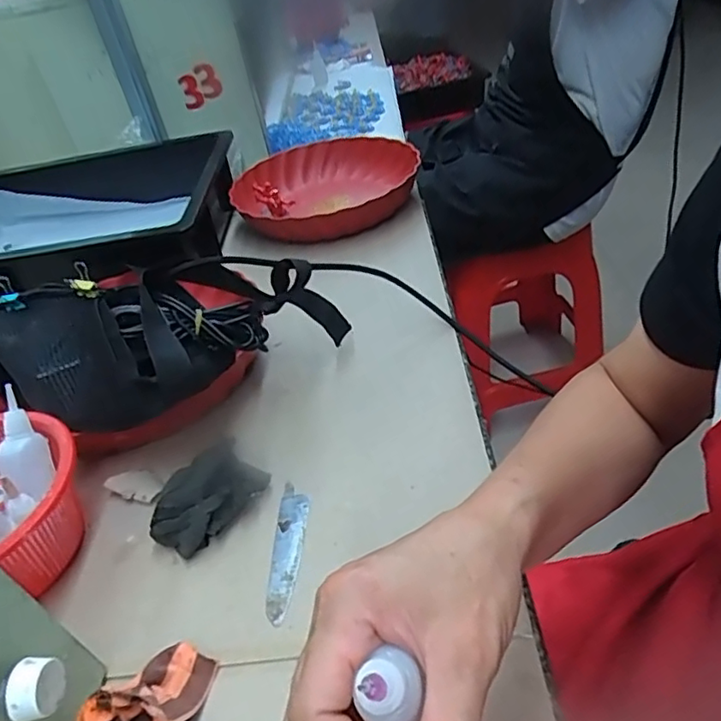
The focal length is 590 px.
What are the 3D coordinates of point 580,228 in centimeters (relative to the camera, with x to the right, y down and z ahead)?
(39.8, -23.9, 106.8)

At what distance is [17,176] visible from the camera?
827 millimetres

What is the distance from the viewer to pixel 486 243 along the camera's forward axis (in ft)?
3.292

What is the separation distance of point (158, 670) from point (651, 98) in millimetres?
1023

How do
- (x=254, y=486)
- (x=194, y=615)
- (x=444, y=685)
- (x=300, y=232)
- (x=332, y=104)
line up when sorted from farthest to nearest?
(x=332, y=104), (x=300, y=232), (x=254, y=486), (x=194, y=615), (x=444, y=685)

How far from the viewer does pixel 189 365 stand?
16.28 inches

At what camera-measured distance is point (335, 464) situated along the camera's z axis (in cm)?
44.7

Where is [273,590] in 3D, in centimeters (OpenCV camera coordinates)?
(-5.4, 14.4, 37.1)

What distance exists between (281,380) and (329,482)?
125mm

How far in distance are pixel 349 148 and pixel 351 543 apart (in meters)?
0.615

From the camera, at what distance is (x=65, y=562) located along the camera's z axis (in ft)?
1.331

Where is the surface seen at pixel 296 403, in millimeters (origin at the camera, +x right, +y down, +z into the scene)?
(-54, 37, 503)

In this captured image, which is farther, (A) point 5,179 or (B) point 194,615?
(A) point 5,179

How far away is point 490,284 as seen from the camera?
1.148 m

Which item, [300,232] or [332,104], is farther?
[332,104]

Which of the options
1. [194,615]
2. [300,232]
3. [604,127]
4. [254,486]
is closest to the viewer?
[194,615]

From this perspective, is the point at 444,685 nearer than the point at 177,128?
Yes

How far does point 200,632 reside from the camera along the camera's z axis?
1.168 feet

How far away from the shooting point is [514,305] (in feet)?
5.255

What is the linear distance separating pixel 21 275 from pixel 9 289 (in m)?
0.144

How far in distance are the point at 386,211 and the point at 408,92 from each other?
1062mm

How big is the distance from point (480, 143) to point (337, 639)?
985mm

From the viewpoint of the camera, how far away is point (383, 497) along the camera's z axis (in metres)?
0.417
